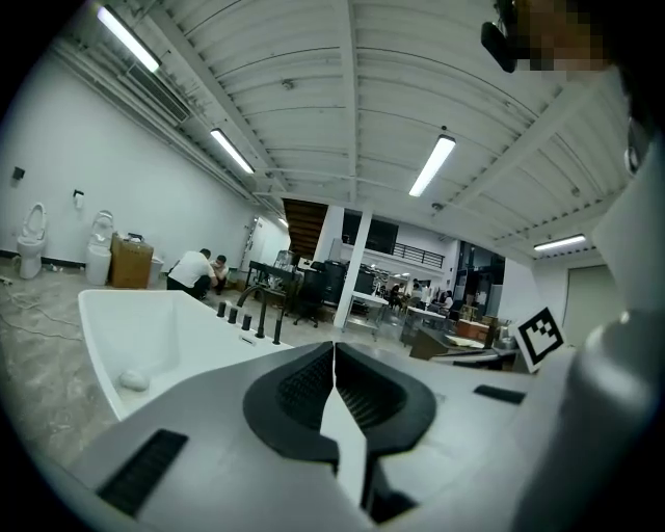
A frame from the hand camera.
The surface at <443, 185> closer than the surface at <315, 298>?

yes

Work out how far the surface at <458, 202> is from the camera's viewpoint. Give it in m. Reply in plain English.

About 2.27 m.

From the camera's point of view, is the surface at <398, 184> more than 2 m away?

yes

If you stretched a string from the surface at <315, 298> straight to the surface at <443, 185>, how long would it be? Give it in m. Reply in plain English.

Just about 3.34 m.

